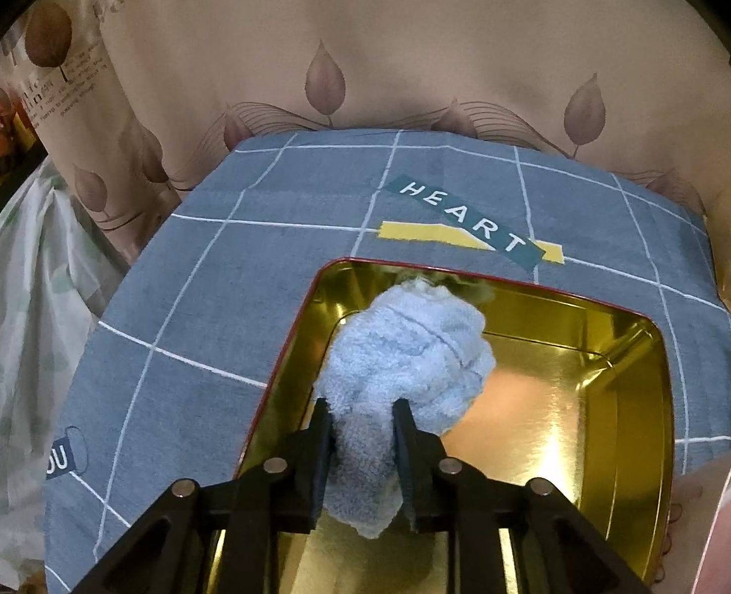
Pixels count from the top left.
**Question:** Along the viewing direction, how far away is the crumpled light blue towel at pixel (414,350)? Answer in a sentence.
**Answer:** The crumpled light blue towel at pixel (414,350) lies at roughly 117 millimeters from the camera.

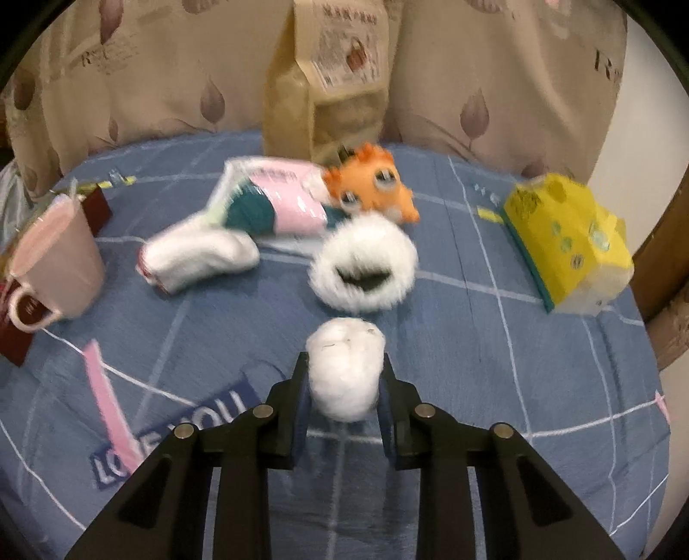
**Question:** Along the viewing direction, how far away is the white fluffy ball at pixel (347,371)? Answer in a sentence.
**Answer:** The white fluffy ball at pixel (347,371) lies at roughly 95 millimeters from the camera.

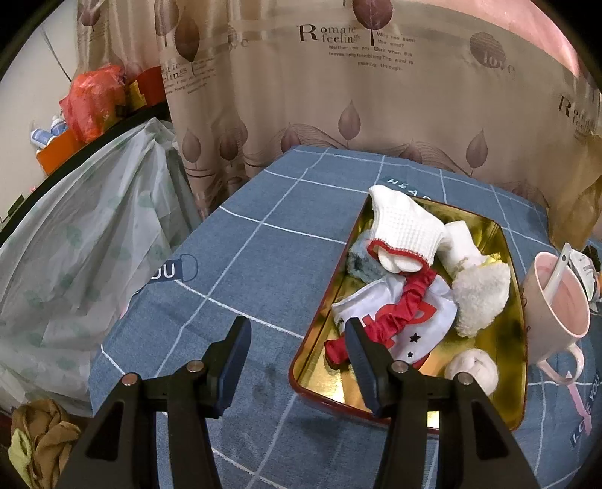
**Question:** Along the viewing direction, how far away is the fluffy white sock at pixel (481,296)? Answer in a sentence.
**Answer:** The fluffy white sock at pixel (481,296) lies at roughly 135 millimeters from the camera.

